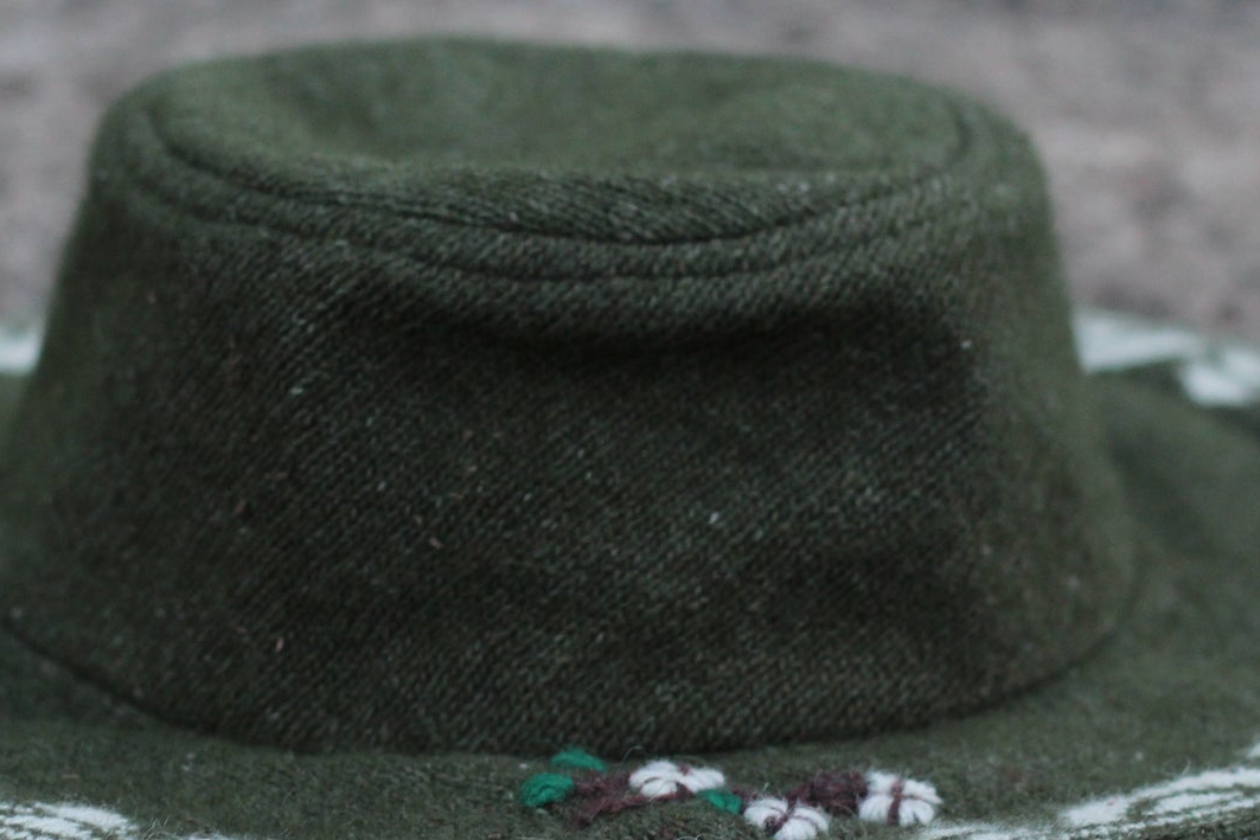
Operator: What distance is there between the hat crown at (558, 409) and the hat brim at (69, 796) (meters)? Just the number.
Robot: 0.10
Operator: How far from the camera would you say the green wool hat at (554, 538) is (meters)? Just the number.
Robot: 0.55
